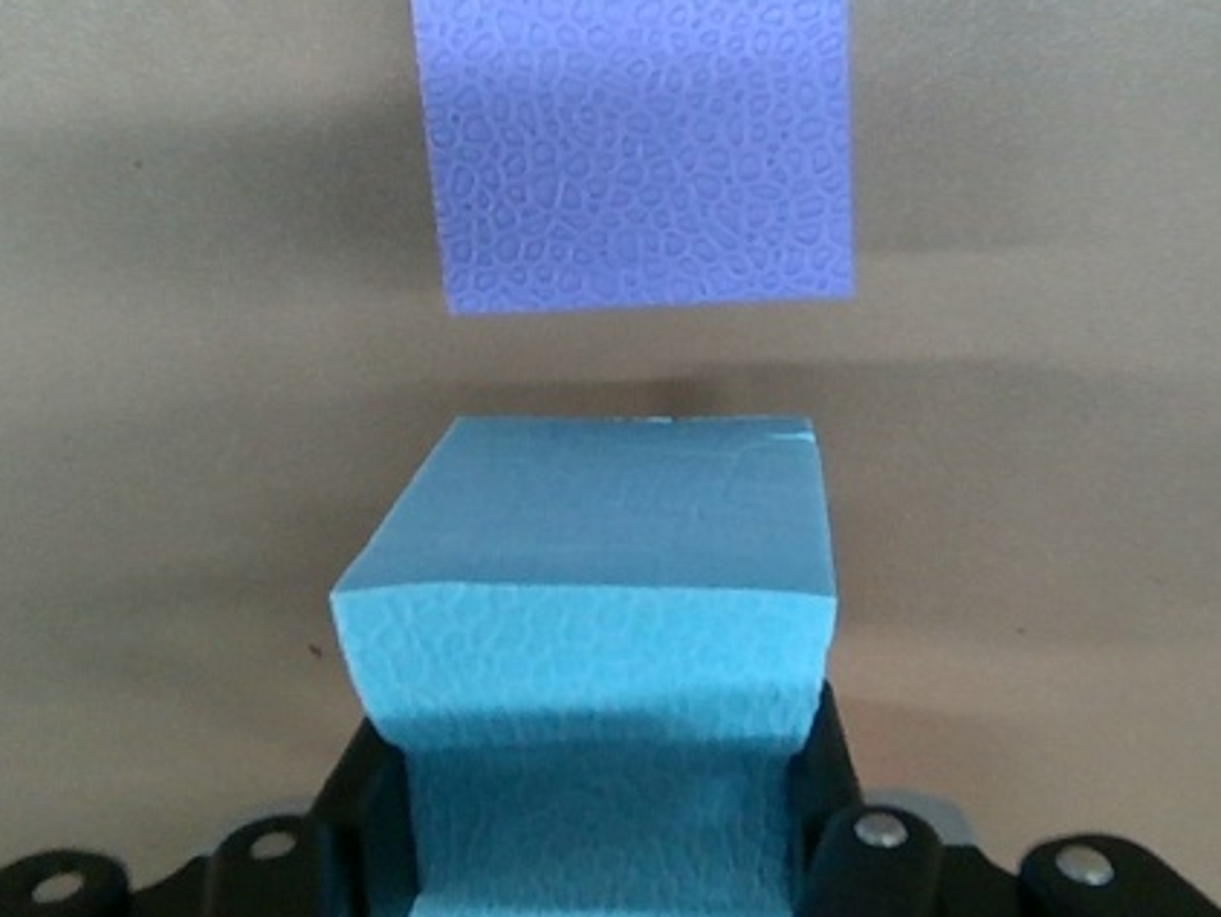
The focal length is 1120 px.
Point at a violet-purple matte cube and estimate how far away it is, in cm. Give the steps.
Location: (632, 85)
Edge pixels: (423, 100), (848, 78)
Size in the image = sqrt((848 - 423)^2 + (100 - 78)^2) = 426 px
True size: about 5.8 cm
Depth = focal length * true size / size in the image = 1120 * 5.8 / 426 = 15.2 cm
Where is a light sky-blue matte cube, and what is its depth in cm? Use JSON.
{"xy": [591, 597], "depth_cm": 12.7}
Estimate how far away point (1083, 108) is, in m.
0.208
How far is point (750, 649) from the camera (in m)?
0.128
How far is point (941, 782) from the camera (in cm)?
25.2
